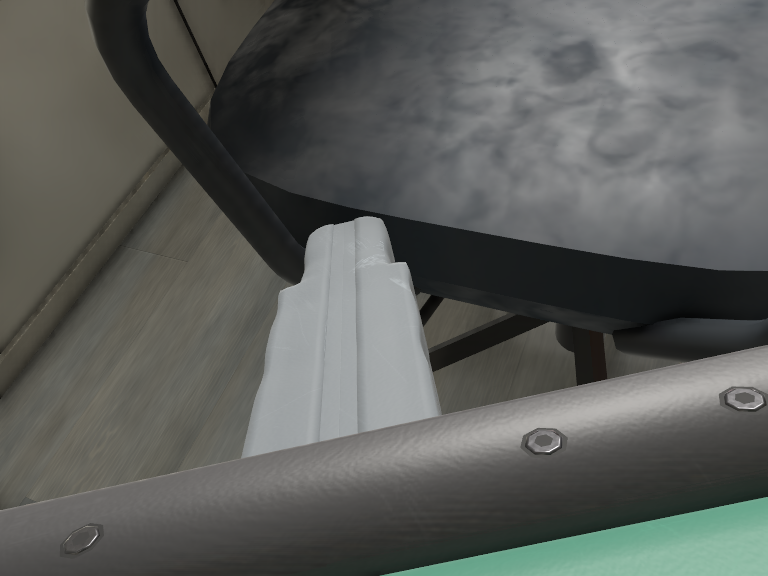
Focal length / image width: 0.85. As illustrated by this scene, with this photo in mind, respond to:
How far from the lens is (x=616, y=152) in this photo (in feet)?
1.15

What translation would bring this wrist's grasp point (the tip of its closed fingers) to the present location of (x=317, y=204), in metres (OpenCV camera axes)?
(-0.031, -0.042, 0.202)

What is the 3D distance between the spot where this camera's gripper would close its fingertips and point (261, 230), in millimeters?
165

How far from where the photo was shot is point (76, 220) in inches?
42.40

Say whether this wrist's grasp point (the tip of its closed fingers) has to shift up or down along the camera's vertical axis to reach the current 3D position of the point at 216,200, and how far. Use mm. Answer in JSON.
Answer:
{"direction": "up", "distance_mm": 35}

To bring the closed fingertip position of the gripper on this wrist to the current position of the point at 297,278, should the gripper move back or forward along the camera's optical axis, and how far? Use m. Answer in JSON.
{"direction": "forward", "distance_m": 0.180}

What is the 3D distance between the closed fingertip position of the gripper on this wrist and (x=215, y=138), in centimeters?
15.5

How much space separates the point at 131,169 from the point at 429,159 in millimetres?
930

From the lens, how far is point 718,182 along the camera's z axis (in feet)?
1.07

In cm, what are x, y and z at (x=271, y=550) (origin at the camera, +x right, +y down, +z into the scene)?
(-1.1, 2.5, 6.3)

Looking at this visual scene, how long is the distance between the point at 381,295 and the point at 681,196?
24.9 centimetres

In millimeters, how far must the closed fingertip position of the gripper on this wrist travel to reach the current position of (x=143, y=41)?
149

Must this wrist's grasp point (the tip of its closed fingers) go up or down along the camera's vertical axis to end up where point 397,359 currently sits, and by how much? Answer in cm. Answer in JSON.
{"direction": "down", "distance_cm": 2.0}

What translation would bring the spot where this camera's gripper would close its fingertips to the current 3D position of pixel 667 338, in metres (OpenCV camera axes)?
(0.145, 0.032, 0.132)

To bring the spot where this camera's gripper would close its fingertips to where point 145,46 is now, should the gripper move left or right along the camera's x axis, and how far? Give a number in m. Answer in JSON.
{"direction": "left", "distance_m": 0.089}

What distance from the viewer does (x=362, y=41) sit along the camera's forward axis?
17.93 inches

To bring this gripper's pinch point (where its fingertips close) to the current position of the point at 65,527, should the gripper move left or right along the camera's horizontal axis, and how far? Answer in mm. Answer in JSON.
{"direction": "left", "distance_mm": 27}

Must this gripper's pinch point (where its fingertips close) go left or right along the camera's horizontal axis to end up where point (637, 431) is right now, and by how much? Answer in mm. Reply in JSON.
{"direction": "right", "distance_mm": 34}

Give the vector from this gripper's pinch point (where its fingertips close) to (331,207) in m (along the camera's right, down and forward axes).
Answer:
(-0.022, -0.039, 0.198)

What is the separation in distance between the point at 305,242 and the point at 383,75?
0.12m
